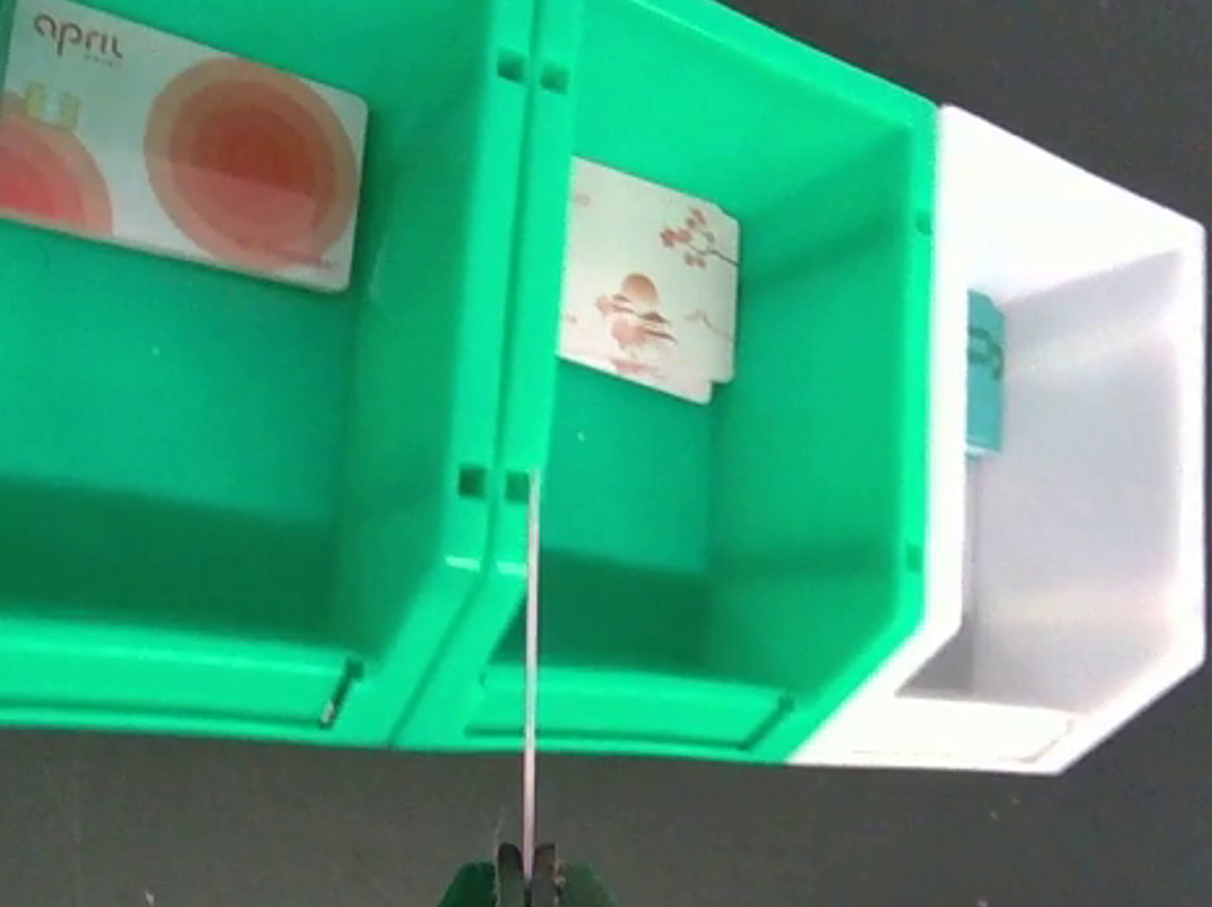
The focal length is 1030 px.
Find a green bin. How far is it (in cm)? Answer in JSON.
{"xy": [736, 538], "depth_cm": 30.6}
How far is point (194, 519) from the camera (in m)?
0.251
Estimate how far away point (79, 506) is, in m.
0.240
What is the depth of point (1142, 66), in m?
0.450
